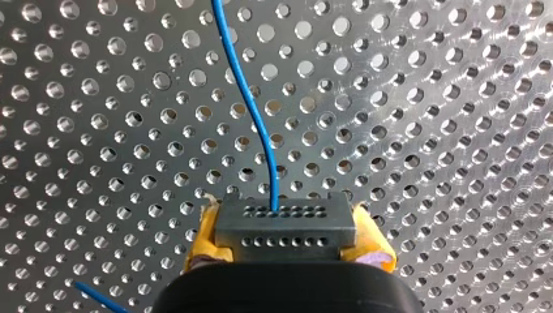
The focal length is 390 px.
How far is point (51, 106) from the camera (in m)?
0.224
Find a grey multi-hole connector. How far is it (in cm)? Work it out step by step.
Position in the image: (301, 232)
Edge pixels: (215, 228), (353, 226)
Apparent span = √((353 - 215)² + (228 - 226)²) = 138 px
Actual span ≈ 4.0 cm
Depth = focal length · actual span / apparent span = 390 · 4.0 / 138 = 11.3 cm
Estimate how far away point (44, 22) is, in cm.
20.7
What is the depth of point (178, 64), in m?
0.217
